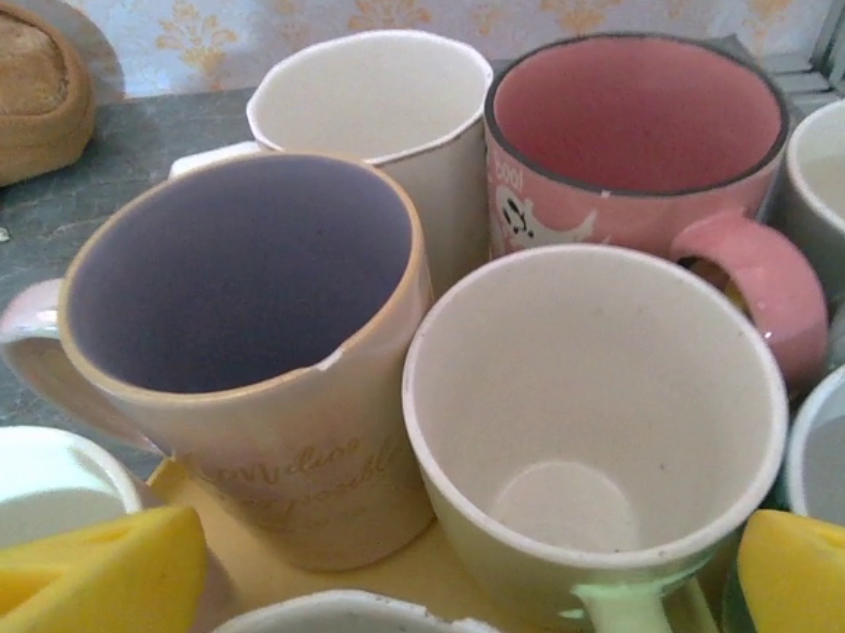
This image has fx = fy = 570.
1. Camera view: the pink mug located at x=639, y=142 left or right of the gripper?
right
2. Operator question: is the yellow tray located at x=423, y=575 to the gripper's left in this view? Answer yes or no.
yes
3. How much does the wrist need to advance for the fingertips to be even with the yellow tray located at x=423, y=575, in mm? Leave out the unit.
71
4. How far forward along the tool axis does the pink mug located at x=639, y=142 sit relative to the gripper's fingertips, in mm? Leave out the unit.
145
